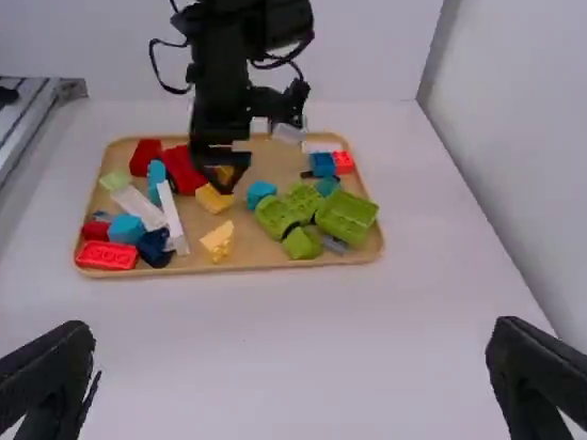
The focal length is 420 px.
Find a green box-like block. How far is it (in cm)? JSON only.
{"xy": [347, 215], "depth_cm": 53.6}
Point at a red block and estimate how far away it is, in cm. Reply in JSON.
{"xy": [98, 255], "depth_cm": 48.1}
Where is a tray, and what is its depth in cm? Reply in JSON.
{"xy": [279, 162], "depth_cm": 65.2}
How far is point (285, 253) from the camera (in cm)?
52.1
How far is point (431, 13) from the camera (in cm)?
72.4
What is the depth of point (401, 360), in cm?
43.2
